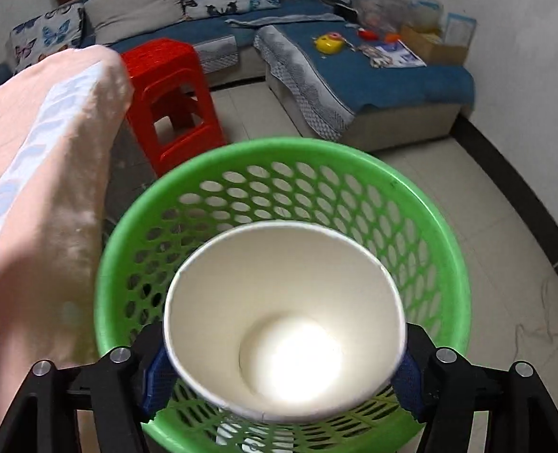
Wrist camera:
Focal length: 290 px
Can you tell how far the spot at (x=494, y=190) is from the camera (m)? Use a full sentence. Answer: The camera is separated from the spot at (x=494, y=190) by 1.045 meters.
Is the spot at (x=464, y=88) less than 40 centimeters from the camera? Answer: No.
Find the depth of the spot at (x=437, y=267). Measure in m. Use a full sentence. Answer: The distance from the camera to the spot at (x=437, y=267) is 0.199 meters.
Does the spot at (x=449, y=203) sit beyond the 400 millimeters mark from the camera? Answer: Yes.
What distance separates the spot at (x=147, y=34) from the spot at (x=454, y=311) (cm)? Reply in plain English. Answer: Straight-line distance, the spot at (x=147, y=34) to the spot at (x=454, y=311): 186.1 centimeters.
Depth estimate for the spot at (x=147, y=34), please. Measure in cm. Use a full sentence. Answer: The distance between the lens and the spot at (x=147, y=34) is 131.1 centimeters.
